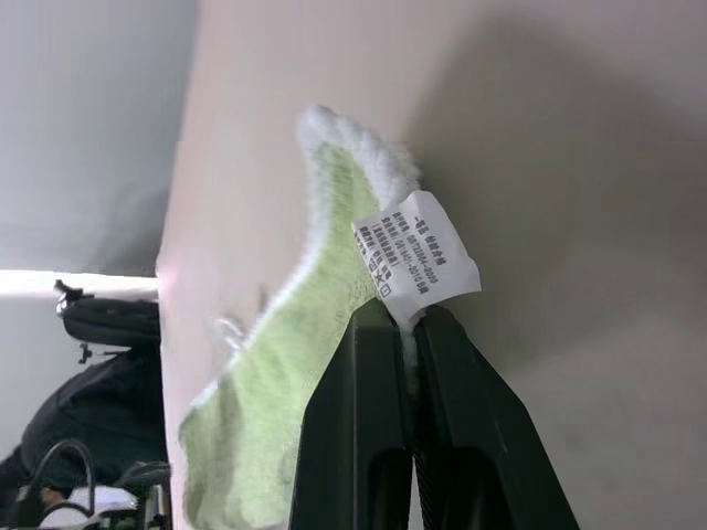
Width-wise, the printed label comes in at 0.018 m.
